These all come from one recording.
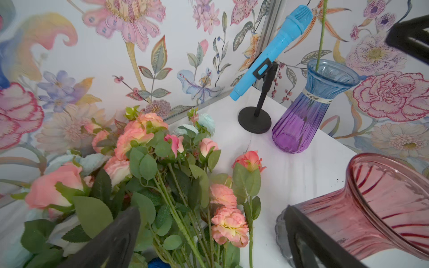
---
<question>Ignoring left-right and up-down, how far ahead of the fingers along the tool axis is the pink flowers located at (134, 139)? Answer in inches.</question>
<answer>7.0 inches</answer>
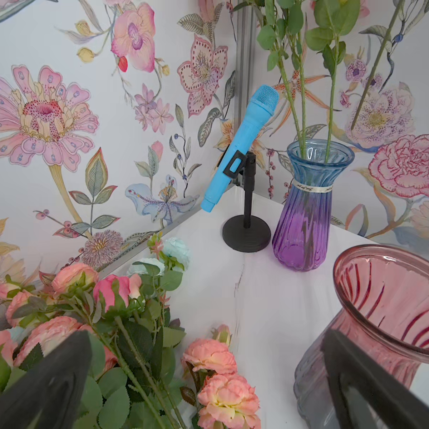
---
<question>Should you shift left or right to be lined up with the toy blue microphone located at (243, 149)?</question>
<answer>right</answer>
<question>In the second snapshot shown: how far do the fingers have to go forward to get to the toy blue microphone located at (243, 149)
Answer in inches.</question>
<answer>14.3 inches</answer>
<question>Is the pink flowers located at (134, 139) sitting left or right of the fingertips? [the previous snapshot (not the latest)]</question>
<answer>left</answer>
